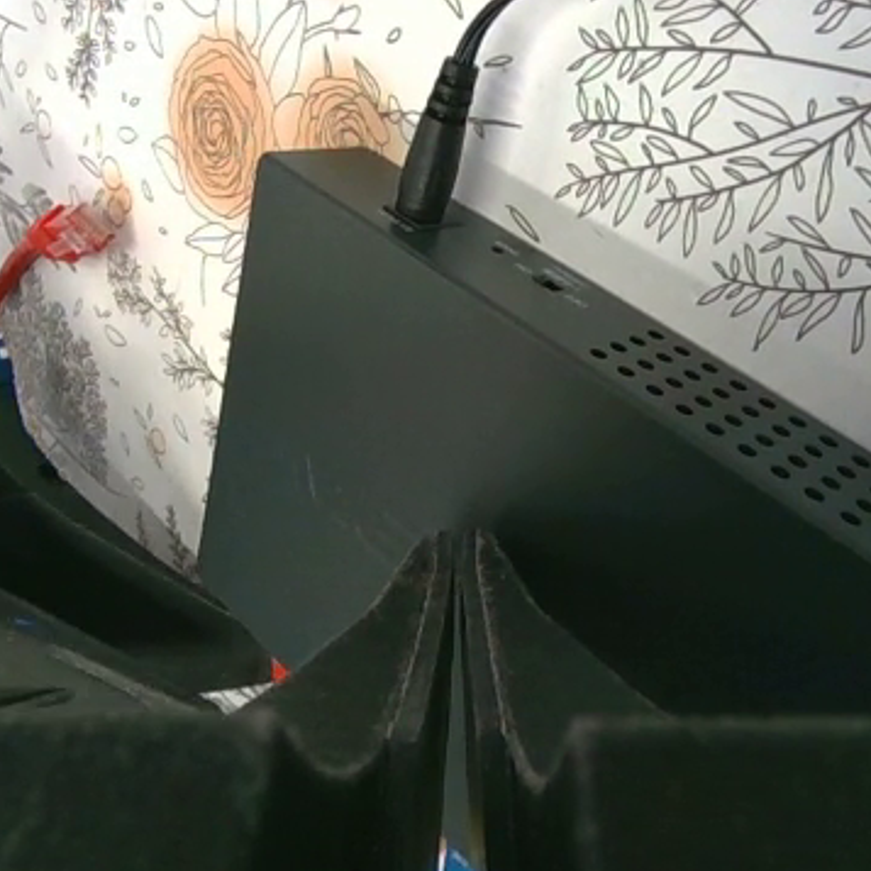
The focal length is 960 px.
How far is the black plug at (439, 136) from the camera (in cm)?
14.6
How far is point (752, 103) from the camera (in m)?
0.131
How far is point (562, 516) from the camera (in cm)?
13.6
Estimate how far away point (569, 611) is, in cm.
14.0
